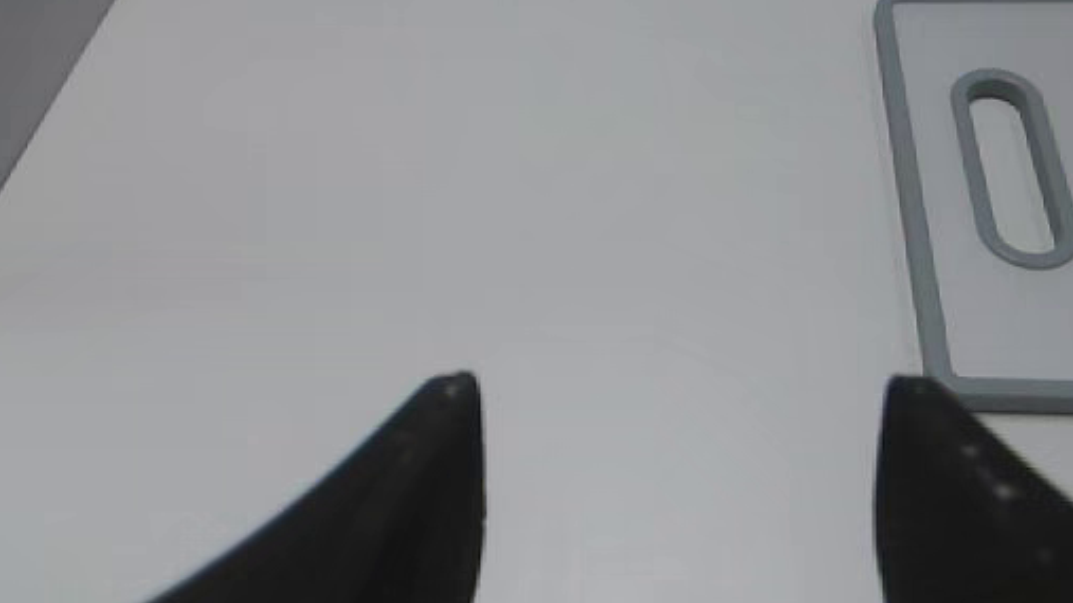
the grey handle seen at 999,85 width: 41mm
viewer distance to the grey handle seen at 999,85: 476mm
